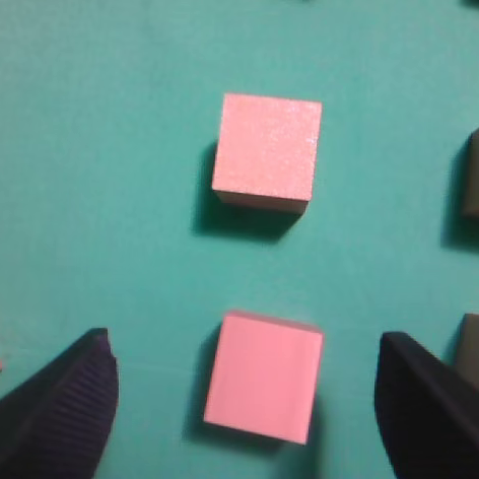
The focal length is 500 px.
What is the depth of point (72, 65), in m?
0.19
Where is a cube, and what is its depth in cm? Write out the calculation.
Location: (263, 375)
Endpoints: (213, 366), (316, 387)
Size in pixels = √((316 - 213)² + (387 - 366)²) = 105 px
Real size ≈ 3.0 cm
Distance = focal length × real size / size in pixels = 500 × 3.0 / 105 = 14.3 cm
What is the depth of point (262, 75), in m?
0.19
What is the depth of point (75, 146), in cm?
18.6
